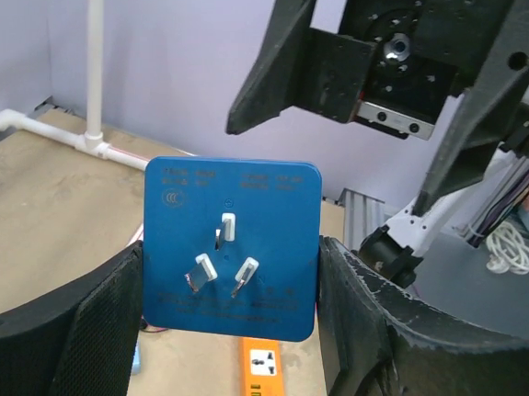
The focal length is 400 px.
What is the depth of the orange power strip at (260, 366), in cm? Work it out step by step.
Physical span ≈ 5.3 cm
Endpoints: (241, 367), (281, 366)
Span in pixels = √((281 − 241)² + (367 − 366)²) = 40 px
Depth = focal length × physical span / span in pixels = 400 × 5.3 / 40 = 53.0 cm
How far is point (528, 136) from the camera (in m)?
0.483
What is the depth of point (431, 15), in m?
0.197
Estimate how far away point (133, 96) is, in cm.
90.7
